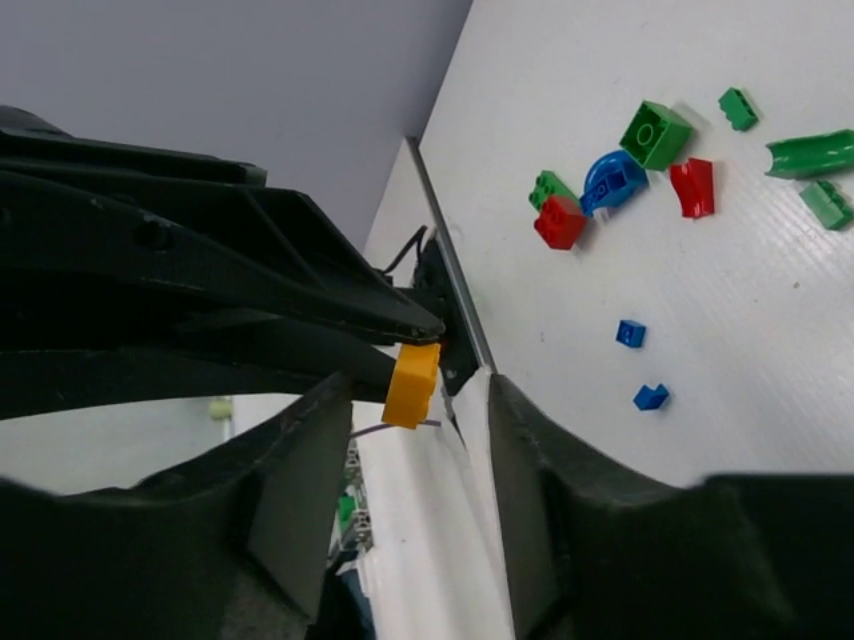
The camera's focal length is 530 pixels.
Input: Could you estimate how far the orange lego at (411, 383) is from the camera?
1) 6.8 cm
2) 13.4 cm
Output: 2
Input: What would you say the width of the orange lego at (411, 383) is?
Output: 1.2 cm.
